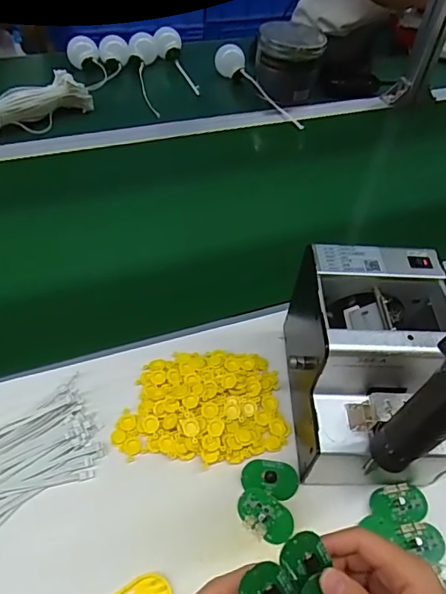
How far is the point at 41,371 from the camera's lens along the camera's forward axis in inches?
19.36

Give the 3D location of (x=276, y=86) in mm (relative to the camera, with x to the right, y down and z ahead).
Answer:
(102, -402, 910)

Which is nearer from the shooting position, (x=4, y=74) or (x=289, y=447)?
(x=289, y=447)

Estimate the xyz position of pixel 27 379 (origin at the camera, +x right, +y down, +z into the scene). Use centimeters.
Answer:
(-19.8, 8.4, 48.4)

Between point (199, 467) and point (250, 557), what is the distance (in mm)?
87

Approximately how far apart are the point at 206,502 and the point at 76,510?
11.5 centimetres

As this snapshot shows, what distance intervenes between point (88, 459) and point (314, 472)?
21.1 centimetres

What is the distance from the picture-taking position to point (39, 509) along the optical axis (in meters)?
0.42

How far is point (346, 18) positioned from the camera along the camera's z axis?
1.18m

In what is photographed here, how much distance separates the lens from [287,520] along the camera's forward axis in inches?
16.45

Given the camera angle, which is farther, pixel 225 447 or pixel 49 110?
pixel 49 110

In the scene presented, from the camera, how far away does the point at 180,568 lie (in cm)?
40.9

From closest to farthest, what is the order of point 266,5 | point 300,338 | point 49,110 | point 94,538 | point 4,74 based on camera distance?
point 94,538, point 300,338, point 49,110, point 4,74, point 266,5

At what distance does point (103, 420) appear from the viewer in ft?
1.56

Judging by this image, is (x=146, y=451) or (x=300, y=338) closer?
(x=146, y=451)

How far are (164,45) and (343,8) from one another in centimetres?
49.7

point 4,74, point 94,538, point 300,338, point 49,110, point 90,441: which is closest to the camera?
point 94,538

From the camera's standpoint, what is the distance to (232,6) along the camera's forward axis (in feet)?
5.83

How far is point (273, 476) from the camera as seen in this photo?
1.449ft

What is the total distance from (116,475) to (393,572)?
245mm

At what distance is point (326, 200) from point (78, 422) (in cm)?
83.2

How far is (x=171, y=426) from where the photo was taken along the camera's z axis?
468 mm

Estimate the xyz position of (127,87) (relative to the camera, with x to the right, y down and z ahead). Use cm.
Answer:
(-19.1, -41.7, 95.2)
